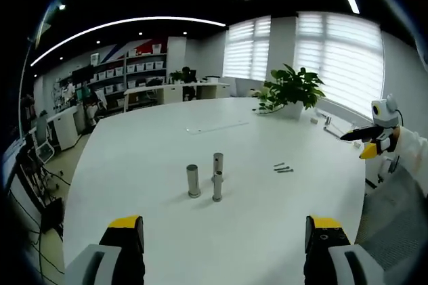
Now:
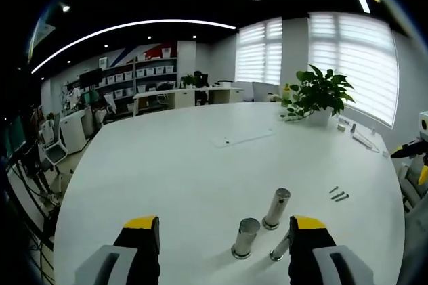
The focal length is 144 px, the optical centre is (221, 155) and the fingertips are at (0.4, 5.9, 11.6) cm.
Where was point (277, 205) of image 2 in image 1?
[215, 163]
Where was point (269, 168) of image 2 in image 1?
[227, 148]
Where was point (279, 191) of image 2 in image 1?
[216, 154]
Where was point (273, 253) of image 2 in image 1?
[213, 195]
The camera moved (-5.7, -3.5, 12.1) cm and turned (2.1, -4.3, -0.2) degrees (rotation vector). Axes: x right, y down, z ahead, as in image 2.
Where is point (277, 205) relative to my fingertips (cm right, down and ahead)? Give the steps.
In image 1: (215, 163)
Lens distortion: too large to triangulate
Depth ≈ 15.8 cm
Right of the camera ≈ 6.8 cm
Down from the camera ≈ 6.0 cm
Offset = (right, down, depth) - fingertips = (6.8, 6.0, 15.8) - (0.4, 5.9, 11.6) = (6.4, 0.1, 4.2) cm
Between the fingers? no
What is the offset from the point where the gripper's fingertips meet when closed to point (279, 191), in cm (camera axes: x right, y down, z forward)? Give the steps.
In image 1: (216, 154)
Lens distortion: too large to triangulate
Depth ≈ 15.9 cm
Right of the camera ≈ 6.9 cm
Down from the camera ≈ 4.3 cm
Offset = (right, down, depth) - fingertips = (6.9, 4.3, 15.9) - (0.4, 5.9, 11.6) = (6.5, -1.6, 4.3) cm
Between the fingers? no
